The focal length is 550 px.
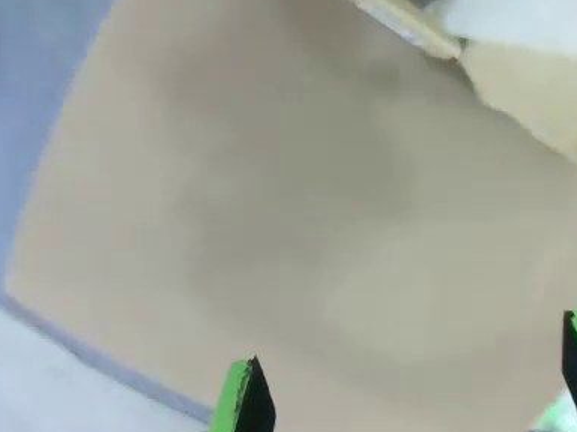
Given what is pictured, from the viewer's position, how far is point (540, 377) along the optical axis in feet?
1.79

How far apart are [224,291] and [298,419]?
17.6 centimetres

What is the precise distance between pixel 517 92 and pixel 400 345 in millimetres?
290

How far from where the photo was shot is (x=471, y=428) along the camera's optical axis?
575mm

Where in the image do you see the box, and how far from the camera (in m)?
(553, 95), 0.379 m

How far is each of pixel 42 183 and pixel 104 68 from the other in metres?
0.13

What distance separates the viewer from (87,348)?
1.67 meters

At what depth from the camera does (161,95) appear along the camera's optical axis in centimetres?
44.8

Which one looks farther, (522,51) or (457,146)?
(457,146)

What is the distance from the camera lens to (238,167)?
0.47 m

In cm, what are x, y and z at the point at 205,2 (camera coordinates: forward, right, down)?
(41.8, -7.0, -17.3)

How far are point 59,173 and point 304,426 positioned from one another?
0.37 metres

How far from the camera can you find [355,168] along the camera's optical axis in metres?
0.47

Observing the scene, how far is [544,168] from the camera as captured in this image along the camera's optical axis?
457 mm

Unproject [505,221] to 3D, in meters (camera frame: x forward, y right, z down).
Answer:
(0.478, 0.201, 0.005)

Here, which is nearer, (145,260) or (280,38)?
(280,38)

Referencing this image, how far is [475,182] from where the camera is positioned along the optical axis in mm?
466

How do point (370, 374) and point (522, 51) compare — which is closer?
point (522, 51)
